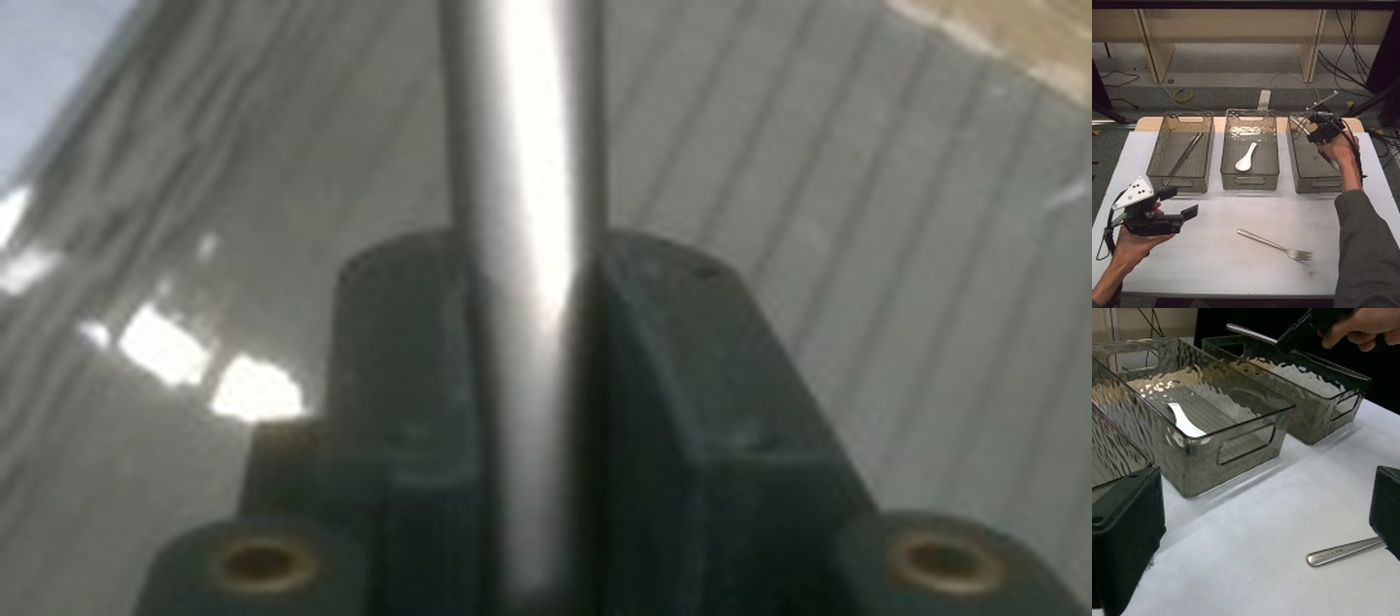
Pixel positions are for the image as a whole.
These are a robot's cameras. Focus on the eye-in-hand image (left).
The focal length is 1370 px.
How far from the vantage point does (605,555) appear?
90 millimetres

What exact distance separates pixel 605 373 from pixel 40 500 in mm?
124

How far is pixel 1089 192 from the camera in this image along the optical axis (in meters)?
0.235

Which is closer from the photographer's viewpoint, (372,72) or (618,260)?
(618,260)

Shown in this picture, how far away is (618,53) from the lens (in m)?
0.223

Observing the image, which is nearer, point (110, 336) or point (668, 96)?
point (110, 336)

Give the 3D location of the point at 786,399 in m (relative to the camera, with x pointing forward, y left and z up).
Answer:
(0.076, -0.013, -0.005)

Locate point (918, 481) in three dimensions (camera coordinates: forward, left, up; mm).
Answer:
(217, -56, -26)

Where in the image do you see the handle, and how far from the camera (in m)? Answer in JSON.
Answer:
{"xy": [505, 129], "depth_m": 0.088}

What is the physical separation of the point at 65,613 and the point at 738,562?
0.451 ft

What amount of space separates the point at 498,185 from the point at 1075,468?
0.163 metres

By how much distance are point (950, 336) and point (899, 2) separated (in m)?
0.058

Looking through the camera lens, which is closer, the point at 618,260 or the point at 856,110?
the point at 618,260

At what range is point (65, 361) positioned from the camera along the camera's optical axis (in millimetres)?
190

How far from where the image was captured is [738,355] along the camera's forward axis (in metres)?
0.080

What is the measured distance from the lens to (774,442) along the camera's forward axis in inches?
2.84

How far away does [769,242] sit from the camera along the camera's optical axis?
221mm

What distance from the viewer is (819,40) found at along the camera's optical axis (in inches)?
9.13
